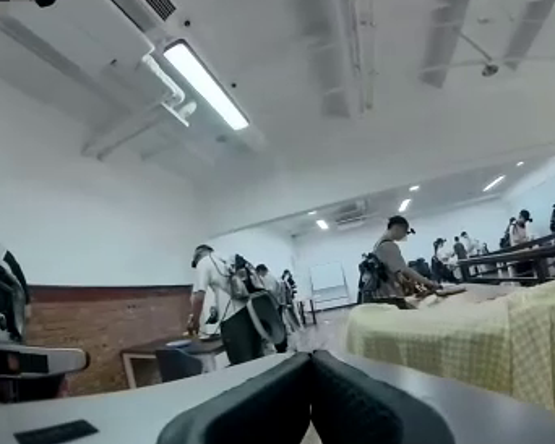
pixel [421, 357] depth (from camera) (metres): 0.17
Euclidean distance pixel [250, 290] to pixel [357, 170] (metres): 2.24
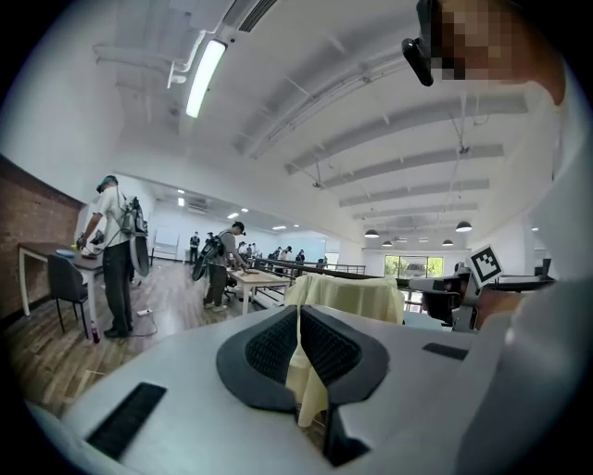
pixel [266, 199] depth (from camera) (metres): 3.54
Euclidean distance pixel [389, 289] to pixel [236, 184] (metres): 3.40
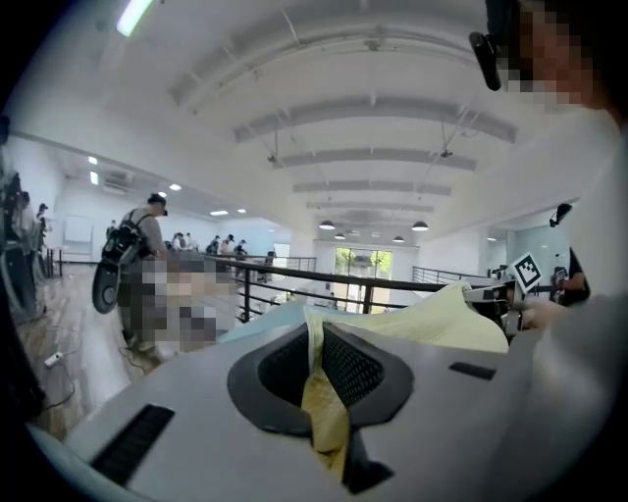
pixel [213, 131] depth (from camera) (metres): 2.12
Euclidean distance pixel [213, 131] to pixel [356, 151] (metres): 3.26
